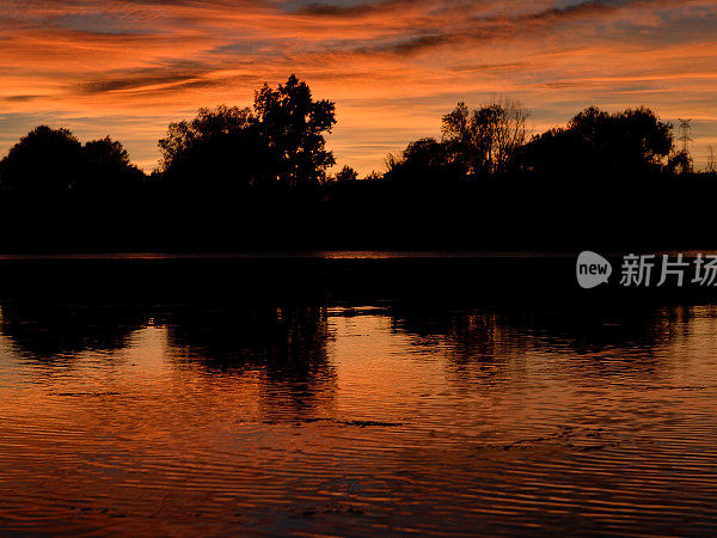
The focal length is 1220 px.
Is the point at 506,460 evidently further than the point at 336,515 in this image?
Yes

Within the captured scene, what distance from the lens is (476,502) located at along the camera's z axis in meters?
8.83

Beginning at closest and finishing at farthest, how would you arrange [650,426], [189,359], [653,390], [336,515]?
[336,515], [650,426], [653,390], [189,359]

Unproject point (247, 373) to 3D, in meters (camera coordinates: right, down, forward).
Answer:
(-1.53, 1.45, 16.90)

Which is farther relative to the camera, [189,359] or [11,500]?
[189,359]

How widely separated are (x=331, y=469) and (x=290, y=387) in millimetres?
5292

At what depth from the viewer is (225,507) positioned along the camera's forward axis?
8762mm

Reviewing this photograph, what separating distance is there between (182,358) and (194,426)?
21.9 ft

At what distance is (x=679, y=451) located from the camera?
420 inches

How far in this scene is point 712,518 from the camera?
8.28 meters

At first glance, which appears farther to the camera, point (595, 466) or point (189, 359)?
point (189, 359)

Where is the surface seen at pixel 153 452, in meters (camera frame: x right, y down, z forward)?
(-1.83, 1.64, 10.91)

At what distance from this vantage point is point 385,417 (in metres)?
12.8

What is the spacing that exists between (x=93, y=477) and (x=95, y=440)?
1.78m

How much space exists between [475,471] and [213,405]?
4639 millimetres

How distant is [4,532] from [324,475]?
2.73 m

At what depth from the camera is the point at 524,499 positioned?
8.95 metres

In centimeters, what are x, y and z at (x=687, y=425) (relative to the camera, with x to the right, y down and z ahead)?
(326, 154, 1209)

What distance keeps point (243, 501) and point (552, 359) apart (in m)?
9.99

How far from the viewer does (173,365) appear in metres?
17.9

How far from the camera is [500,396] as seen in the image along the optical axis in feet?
47.0

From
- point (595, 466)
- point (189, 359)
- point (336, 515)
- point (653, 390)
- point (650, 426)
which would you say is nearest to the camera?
point (336, 515)

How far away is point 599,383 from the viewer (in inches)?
608
